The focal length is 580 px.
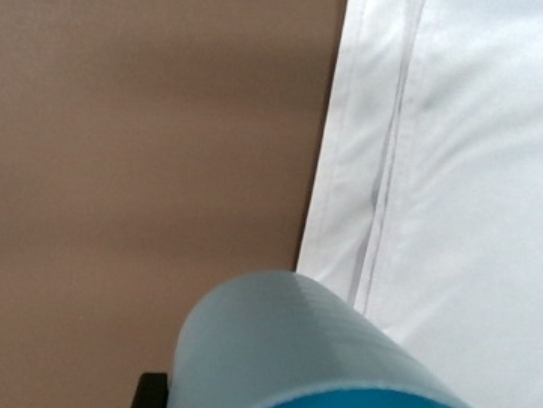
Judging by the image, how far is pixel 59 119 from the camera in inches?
12.66

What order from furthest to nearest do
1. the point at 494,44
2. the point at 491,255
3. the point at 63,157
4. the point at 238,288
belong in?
the point at 491,255 > the point at 494,44 > the point at 63,157 > the point at 238,288

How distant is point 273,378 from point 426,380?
0.04 meters

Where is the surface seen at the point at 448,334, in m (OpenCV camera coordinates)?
(0.121, 0.090, 0.416)

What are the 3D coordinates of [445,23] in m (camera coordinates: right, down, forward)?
(0.101, -0.106, 0.355)

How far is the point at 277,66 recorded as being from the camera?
1.125ft

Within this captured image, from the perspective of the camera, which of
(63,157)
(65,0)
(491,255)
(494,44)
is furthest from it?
(491,255)

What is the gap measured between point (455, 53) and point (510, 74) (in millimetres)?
40

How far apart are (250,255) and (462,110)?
0.16 m

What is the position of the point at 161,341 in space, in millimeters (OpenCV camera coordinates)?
(-72, 89, 372)

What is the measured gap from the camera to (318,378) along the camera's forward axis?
114mm

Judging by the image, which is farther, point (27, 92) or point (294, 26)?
point (294, 26)

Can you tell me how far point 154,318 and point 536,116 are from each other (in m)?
0.27

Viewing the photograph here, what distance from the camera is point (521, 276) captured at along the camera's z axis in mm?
416

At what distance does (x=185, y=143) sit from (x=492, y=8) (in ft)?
0.65

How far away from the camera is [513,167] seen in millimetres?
393

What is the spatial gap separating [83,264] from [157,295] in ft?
0.17

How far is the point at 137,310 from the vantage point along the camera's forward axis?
363 millimetres

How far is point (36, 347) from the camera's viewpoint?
35.4 centimetres

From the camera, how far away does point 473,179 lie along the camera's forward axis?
388 mm

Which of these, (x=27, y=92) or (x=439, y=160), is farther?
(x=439, y=160)

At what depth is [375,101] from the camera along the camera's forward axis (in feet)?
1.18
